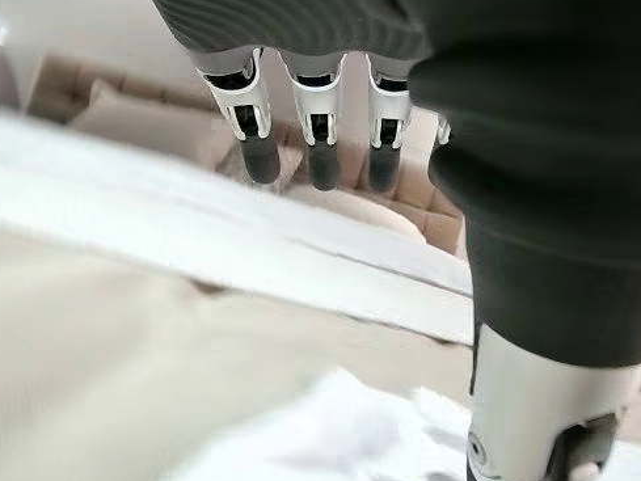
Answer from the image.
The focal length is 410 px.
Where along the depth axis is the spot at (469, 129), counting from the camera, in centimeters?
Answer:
From the lens, the spot at (469, 129) is about 5.7 centimeters away.
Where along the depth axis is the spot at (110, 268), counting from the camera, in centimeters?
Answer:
From the lens, the spot at (110, 268) is about 31.2 centimeters away.
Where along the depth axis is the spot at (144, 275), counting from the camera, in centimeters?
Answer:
From the lens, the spot at (144, 275) is about 31.6 centimeters away.
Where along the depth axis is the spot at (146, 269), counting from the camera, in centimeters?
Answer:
From the lens, the spot at (146, 269) is about 33.0 centimeters away.
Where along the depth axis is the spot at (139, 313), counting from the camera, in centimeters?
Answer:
From the lens, the spot at (139, 313) is about 25.1 centimeters away.
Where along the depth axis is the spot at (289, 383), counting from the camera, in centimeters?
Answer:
From the lens, the spot at (289, 383) is about 20.7 centimeters away.
